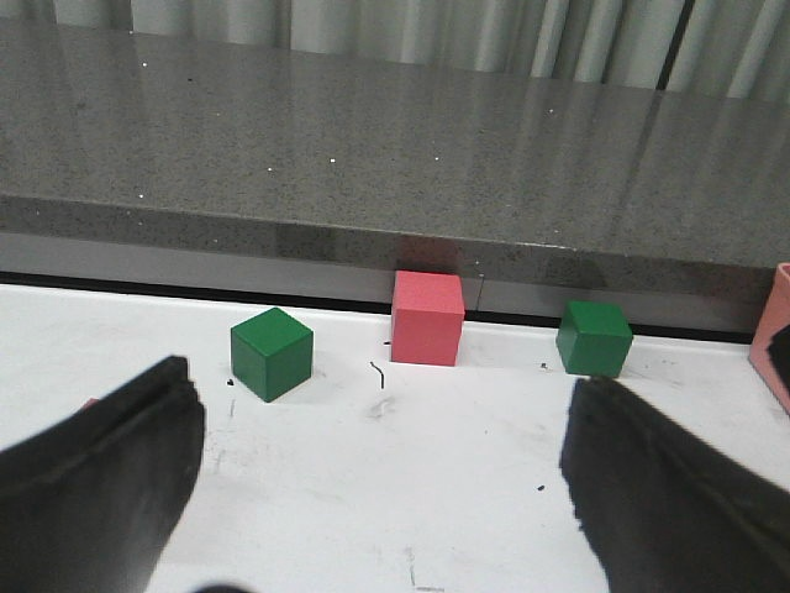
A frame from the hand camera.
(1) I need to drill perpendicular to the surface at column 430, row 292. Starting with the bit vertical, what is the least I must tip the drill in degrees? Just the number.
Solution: 0
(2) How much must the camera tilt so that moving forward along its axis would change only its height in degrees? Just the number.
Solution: 55
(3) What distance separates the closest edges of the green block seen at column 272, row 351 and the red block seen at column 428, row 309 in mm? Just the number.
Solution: 69
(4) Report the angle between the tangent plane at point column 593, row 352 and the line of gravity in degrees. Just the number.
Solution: 0
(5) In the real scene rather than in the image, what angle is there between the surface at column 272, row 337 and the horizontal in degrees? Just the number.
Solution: 1
